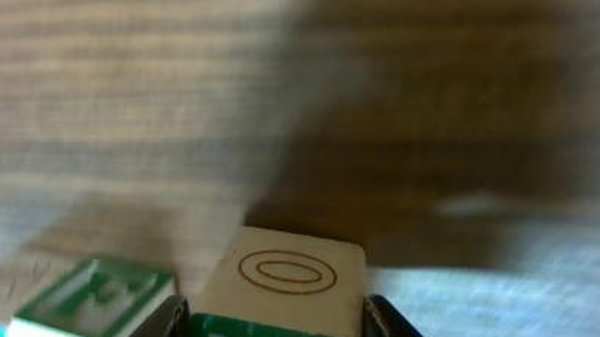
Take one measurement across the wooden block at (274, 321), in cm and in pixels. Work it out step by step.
Physical size ~ 2.9 cm
Edge pixels: (191, 321), (360, 321)
Size in the image = 360 - 191 = 169 px
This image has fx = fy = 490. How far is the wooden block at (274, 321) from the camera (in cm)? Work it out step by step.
Distance = focal length * physical size / size in the image = 490 * 2.9 / 169 = 8.4 cm
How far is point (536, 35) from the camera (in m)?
0.08
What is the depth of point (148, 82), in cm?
11.3
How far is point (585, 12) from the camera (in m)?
0.08
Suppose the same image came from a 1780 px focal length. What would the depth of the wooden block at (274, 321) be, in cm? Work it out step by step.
Distance = focal length * physical size / size in the image = 1780 * 2.9 / 169 = 30.5 cm
